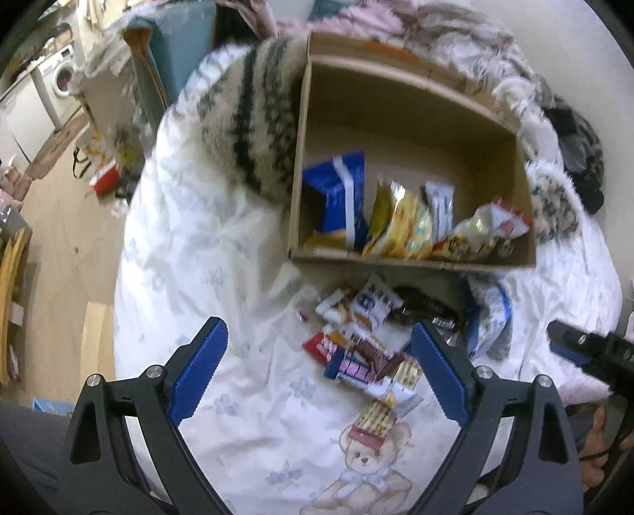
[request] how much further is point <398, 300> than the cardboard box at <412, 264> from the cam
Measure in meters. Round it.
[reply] 0.05
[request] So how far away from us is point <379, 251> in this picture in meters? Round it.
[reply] 0.22
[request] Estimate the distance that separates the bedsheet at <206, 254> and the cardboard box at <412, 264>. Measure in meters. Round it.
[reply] 0.20
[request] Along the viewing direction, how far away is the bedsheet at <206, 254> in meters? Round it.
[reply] 0.24
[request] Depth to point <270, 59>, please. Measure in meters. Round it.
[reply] 0.26
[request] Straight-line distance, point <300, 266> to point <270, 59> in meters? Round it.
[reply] 0.29
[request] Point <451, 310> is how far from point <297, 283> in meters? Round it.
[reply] 0.17
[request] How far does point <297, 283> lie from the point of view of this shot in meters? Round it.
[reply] 0.24
